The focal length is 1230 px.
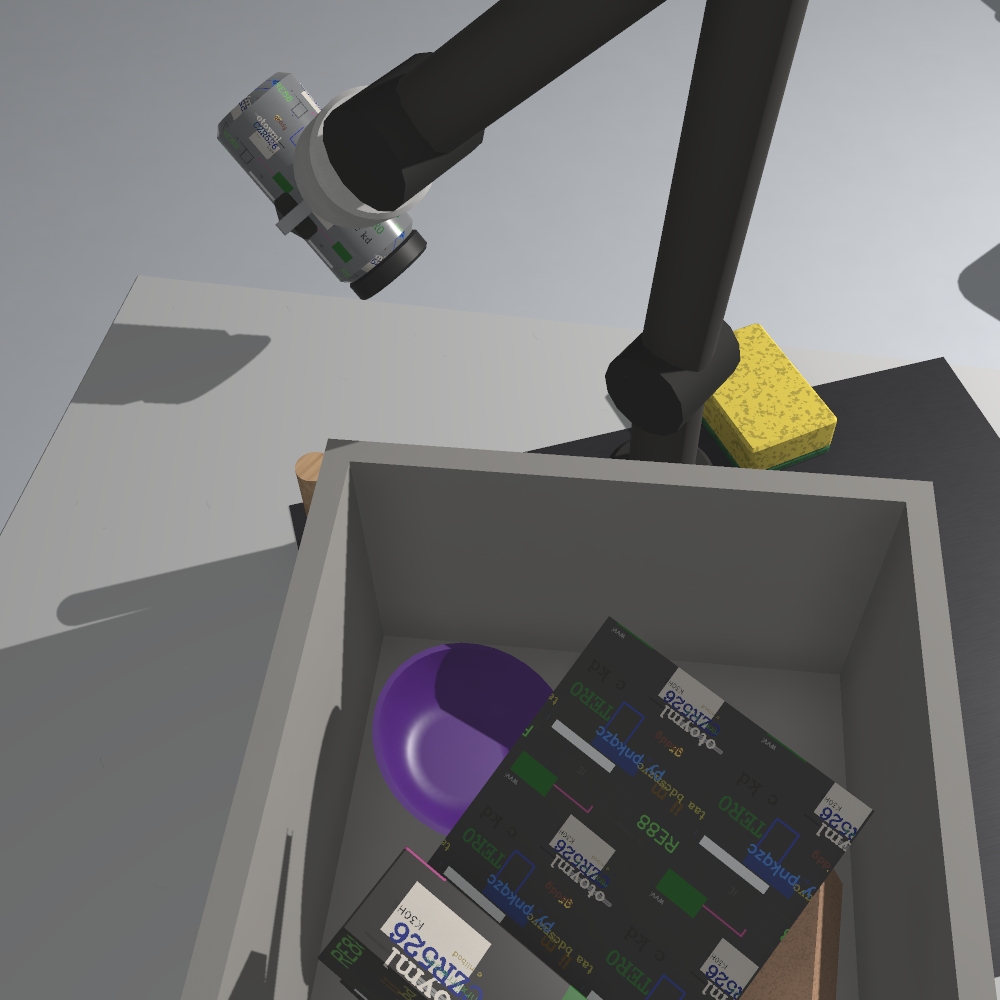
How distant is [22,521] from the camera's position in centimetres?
81.4

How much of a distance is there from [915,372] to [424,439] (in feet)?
1.152

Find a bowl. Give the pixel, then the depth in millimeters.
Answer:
[451, 726], 631 millimeters

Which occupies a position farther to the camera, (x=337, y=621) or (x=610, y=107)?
(x=610, y=107)

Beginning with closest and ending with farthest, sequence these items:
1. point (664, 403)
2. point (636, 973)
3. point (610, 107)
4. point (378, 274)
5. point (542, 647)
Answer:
point (636, 973) < point (664, 403) < point (542, 647) < point (378, 274) < point (610, 107)

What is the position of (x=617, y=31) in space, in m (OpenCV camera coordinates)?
(0.049, -0.197, 0.517)

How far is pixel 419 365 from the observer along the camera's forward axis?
0.891 meters

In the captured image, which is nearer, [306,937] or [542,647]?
[306,937]

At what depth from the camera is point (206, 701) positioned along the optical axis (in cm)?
72.8

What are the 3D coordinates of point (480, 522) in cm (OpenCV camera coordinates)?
(-1.0, 1.2, 64.5)

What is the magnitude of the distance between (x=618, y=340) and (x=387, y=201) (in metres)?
0.343

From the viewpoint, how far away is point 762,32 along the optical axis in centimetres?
50.2

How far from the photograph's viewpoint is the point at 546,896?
0.503m

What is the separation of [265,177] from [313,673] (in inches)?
14.71

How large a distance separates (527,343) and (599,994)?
51.7 cm

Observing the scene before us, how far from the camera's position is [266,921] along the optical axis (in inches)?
20.54

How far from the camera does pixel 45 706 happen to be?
2.392ft

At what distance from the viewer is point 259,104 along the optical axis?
2.549ft
